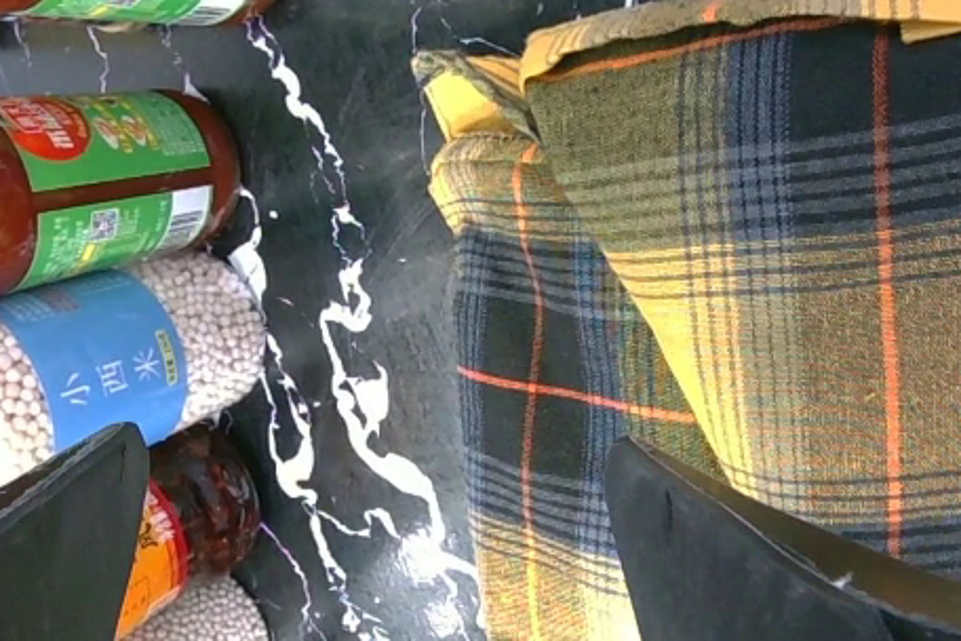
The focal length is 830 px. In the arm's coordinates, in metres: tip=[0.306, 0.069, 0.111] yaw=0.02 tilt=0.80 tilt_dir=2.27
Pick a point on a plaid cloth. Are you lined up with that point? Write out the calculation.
Plaid cloth: at (744, 220)
Going straight down, the gripper lands at: (535, 352)
Gap right in the image ≈ 0.051 m
Gap up in the image ≈ 0.040 m
Image right, in the arm's axes = (cos(yaw), sin(yaw)) = (cos(0.02), sin(0.02)) = (1.000, 0.020)
Image up, in the arm's axes = (-sin(yaw), cos(yaw)) = (-0.020, 1.000)
Move = gap right × image right + gap up × image up = 0.051 × (1.000, 0.020) + 0.040 × (-0.020, 1.000) = (0.050, 0.041) m
Target = tip + move = (0.306, 0.069) + (0.050, 0.041) = (0.356, 0.110) m
Length of the move = √(0.050² + 0.041²) = 0.065 m
Lined up (within 0.02 m)? 0.065 ≥ 0.02, so no
